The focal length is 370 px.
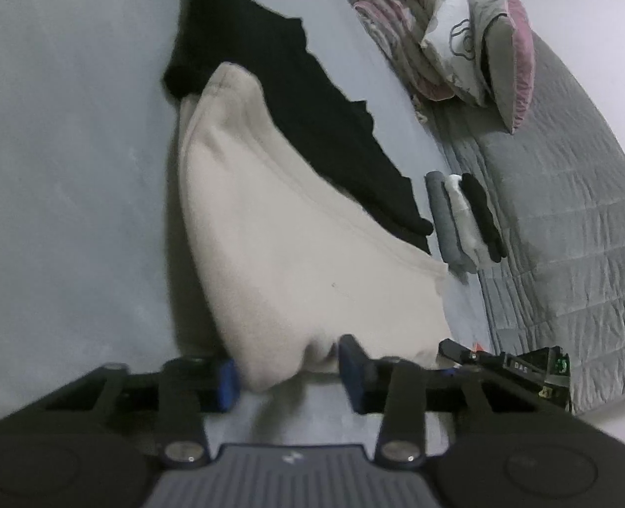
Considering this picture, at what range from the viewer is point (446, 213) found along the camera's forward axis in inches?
26.97

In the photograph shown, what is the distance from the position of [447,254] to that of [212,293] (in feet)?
2.004

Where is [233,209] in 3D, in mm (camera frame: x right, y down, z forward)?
(-32, -18, 147)

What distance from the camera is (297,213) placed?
8.21 inches

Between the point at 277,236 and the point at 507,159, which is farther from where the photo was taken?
the point at 507,159

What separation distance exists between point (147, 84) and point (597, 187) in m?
1.219

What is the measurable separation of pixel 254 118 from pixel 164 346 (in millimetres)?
117

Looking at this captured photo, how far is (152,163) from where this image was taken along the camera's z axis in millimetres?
132

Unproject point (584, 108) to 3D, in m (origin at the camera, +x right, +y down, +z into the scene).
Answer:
(0.979, -0.513, 0.977)

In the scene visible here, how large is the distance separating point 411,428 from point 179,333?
0.278 ft

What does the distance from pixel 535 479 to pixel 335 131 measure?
28.9cm

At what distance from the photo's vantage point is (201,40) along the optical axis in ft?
0.538

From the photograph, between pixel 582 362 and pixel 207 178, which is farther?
pixel 582 362

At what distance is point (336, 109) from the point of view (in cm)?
32.7

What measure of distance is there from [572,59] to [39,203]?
1.758 m

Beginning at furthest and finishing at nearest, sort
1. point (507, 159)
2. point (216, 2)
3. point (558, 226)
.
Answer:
1. point (507, 159)
2. point (558, 226)
3. point (216, 2)

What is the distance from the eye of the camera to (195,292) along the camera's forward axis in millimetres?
133

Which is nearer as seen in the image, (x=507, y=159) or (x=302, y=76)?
(x=302, y=76)

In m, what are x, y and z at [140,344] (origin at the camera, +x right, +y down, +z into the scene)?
(-0.054, 0.029, 0.105)

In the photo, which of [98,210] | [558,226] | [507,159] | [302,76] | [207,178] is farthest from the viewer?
[507,159]

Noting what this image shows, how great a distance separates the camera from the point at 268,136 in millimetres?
189

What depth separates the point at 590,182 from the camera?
2.942ft

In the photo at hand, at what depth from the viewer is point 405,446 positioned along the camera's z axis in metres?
0.062
